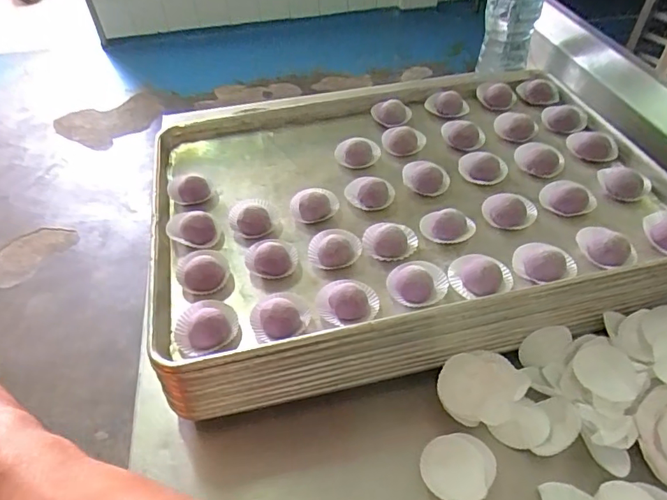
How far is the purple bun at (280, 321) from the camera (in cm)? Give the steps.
Edge pixels: (259, 321), (302, 321)
Actual span ≈ 4.1 cm
Span in the image = 302 − 259 = 43 px
Focal length ≈ 480 px
Distance = focal length × actual span / span in the image = 480 × 4.1 / 43 = 45.8 cm
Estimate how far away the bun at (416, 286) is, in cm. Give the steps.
Edge pixels: (394, 284), (434, 284)
Actual span ≈ 4.1 cm
Span in the image = 434 − 394 = 40 px
Distance = focal length × actual span / span in the image = 480 × 4.1 / 40 = 49.2 cm
